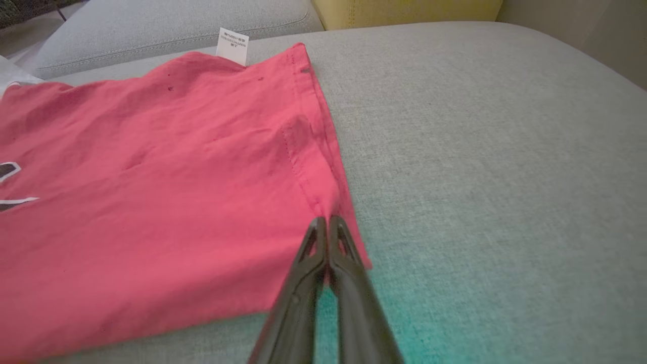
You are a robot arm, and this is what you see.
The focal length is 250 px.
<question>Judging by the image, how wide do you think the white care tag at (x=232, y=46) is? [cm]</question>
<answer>roughly 2.4 cm</answer>
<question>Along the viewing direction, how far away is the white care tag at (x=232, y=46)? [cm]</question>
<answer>roughly 21.7 cm</answer>
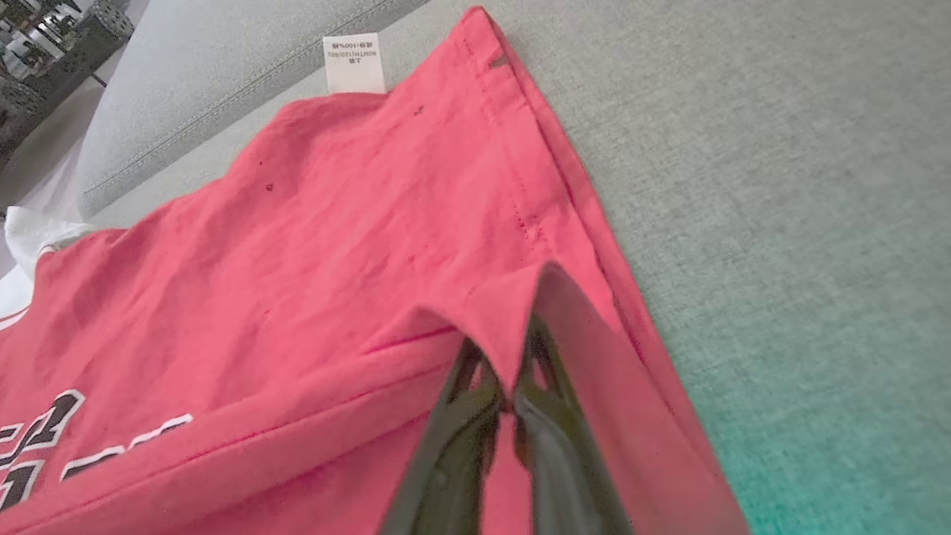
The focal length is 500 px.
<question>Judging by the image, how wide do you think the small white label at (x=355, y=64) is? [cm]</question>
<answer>roughly 2.5 cm</answer>
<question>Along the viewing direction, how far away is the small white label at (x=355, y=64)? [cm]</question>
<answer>roughly 22.5 cm</answer>
